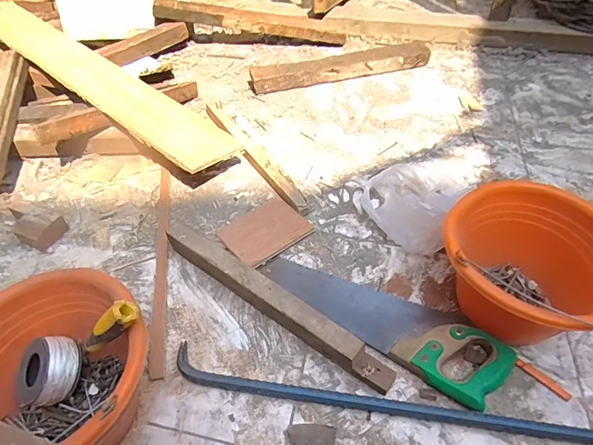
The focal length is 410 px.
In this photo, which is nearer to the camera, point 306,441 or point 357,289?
point 306,441

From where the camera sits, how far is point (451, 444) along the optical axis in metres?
0.544

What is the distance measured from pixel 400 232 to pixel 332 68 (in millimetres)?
632

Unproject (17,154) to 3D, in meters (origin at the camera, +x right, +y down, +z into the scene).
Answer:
(-0.651, -0.158, 0.955)

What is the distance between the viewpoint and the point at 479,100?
113.4cm

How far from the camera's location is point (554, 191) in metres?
0.623

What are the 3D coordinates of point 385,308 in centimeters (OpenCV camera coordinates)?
(14.8, 14.3, 68.2)

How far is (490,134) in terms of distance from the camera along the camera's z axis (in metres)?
1.020

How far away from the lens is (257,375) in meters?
0.617

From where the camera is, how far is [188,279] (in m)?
0.741

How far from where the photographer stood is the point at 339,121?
107.3cm

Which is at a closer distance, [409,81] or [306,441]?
[306,441]

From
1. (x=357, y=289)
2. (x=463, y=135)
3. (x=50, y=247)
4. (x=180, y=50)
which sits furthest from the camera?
(x=180, y=50)

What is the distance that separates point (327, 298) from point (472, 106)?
747mm

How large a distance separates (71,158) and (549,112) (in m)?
1.221

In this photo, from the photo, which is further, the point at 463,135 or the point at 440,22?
the point at 440,22

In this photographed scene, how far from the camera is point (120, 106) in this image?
0.911 m

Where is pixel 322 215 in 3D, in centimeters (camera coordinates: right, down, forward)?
(5.4, -1.4, 84.3)

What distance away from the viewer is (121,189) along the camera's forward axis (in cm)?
90.5

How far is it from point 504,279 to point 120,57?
1200mm

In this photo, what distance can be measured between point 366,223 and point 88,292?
0.508 m

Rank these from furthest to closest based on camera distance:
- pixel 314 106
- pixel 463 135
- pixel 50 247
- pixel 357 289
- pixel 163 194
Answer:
pixel 314 106, pixel 463 135, pixel 163 194, pixel 50 247, pixel 357 289

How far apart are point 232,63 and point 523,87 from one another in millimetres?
876
